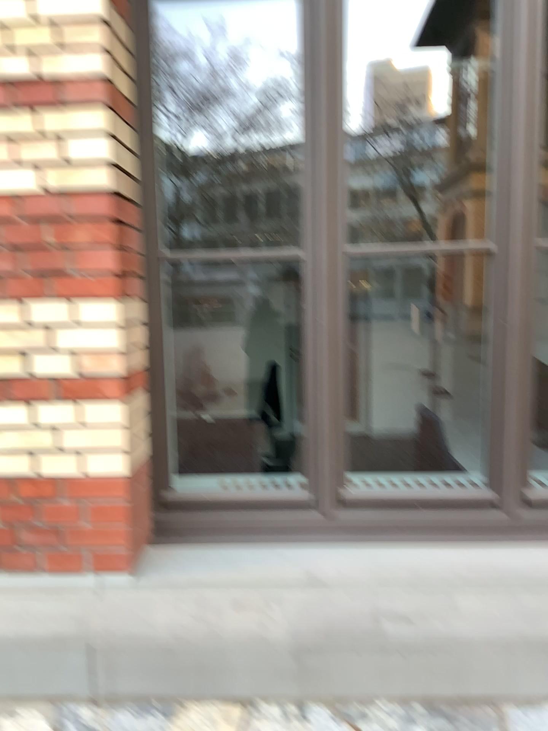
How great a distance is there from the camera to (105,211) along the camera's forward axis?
1654mm

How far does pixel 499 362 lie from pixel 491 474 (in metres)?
0.35

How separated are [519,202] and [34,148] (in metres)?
1.35

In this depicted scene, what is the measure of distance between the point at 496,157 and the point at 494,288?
14.9 inches

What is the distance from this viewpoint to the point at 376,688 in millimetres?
1611

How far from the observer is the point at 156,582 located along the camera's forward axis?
1695 millimetres

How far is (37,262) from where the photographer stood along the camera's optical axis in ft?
5.27

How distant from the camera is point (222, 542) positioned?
186 cm

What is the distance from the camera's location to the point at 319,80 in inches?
69.3

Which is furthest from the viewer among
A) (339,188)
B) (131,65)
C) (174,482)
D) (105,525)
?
(174,482)

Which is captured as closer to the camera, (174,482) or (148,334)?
(148,334)

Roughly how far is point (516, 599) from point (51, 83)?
6.08 ft

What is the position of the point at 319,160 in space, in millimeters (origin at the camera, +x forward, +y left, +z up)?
(1796, -139, 587)

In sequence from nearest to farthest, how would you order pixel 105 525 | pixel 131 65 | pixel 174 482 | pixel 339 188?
pixel 131 65 → pixel 105 525 → pixel 339 188 → pixel 174 482

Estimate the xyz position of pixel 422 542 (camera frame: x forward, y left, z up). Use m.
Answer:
(1.83, -0.45, -0.56)

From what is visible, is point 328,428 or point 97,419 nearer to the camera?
point 97,419

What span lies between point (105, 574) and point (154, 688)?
0.33 metres

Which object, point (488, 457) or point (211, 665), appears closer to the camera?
point (211, 665)

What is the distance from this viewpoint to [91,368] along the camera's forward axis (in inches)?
65.5

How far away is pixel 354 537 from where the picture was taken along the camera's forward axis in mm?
1868

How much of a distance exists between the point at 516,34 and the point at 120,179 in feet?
3.94

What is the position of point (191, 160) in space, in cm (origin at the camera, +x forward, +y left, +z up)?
(187, 25, 61)

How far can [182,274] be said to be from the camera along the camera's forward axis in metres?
1.89
